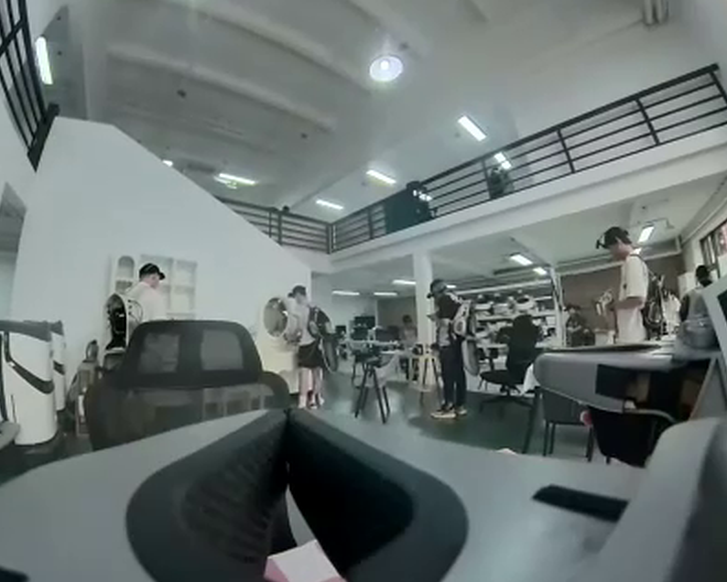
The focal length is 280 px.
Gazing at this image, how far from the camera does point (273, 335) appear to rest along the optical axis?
3.931 m

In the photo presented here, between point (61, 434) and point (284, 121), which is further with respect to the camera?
point (284, 121)

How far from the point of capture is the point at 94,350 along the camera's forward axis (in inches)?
85.34

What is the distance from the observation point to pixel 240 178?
8.264m

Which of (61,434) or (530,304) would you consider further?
(530,304)

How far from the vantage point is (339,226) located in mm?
7324

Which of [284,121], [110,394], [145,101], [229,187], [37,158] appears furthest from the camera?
[229,187]

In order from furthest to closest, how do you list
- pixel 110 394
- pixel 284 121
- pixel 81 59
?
1. pixel 284 121
2. pixel 81 59
3. pixel 110 394

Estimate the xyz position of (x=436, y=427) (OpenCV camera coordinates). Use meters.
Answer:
(0.907, 1.586, 3.219)

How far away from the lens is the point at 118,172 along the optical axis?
2.433 m

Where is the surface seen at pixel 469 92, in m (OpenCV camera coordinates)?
(2.772, -4.561, 5.813)

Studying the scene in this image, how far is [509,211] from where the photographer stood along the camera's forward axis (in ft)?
14.343

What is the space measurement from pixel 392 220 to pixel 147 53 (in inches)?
253.91

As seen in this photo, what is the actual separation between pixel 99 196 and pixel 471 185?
606.9 centimetres

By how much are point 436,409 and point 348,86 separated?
6.819m

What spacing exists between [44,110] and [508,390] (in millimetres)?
7484

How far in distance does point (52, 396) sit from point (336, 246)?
669.0cm

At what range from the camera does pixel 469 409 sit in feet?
12.580

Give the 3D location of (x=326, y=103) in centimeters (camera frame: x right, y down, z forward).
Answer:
(-69.4, -470.3, 611.4)

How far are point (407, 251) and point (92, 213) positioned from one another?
531.9cm

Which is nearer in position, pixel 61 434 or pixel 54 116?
pixel 61 434

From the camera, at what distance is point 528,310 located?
4237 millimetres

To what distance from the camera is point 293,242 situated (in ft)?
21.443
